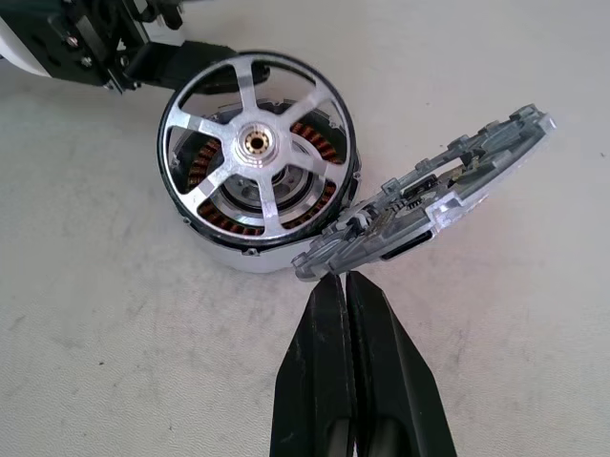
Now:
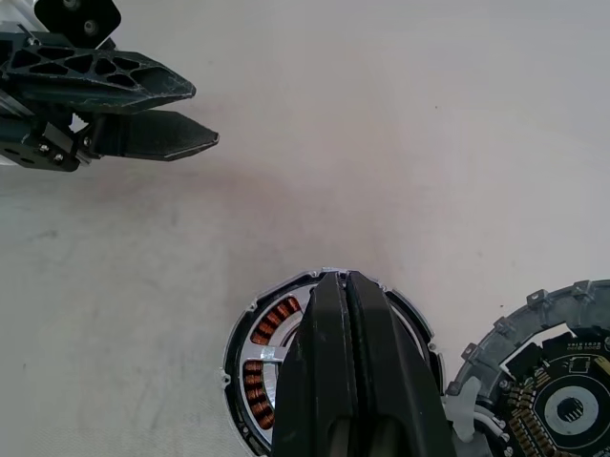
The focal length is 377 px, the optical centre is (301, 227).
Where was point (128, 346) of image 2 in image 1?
[110, 174]
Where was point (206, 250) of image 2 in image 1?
hidden
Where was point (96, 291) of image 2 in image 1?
[80, 132]
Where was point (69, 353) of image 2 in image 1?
[58, 179]
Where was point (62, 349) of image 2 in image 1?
[52, 176]
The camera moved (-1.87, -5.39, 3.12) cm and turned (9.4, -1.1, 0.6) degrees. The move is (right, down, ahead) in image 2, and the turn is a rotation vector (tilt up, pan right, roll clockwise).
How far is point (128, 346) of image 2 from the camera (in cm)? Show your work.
In image 1: (110, 174)
Lens distortion: small
With the camera's turn undone = (110, 174) rotated by (-9.4, 1.1, -0.6) degrees = (120, 238)
Parallax in y = 238 - 346 = -108 px
Pixels from centre = 238 - 227 = 11 px
Depth = (focal length * move down - pixels from centre * move ahead) / parallax = (377 * (-5.39) - 11 * 3.12) / (-108) = (-2032.03 - 34.32) / (-108) = -2066.35 / (-108) = 19.1 cm
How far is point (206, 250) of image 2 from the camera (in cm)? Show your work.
In image 1: hidden, so can't triangulate
Depth ≈ 22.2 cm
